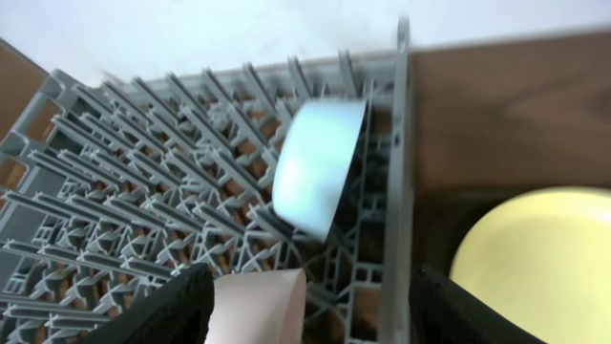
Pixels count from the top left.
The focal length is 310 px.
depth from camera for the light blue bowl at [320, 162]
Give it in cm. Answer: 20.9cm
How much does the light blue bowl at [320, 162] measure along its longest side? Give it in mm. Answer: 98mm
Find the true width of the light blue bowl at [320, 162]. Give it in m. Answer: 0.050m
